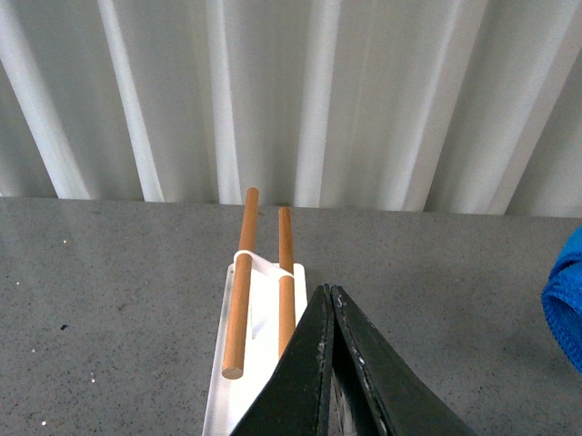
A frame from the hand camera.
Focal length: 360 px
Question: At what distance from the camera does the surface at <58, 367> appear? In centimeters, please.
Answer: 38.6 cm

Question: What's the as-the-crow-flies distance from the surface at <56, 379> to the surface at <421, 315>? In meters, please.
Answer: 0.426 m

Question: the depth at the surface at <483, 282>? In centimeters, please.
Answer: 53.0 cm

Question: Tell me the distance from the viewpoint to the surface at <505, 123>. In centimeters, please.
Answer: 57.6 cm

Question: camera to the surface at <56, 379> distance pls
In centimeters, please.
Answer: 37.5 cm

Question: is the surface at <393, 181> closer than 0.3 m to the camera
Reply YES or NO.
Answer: NO

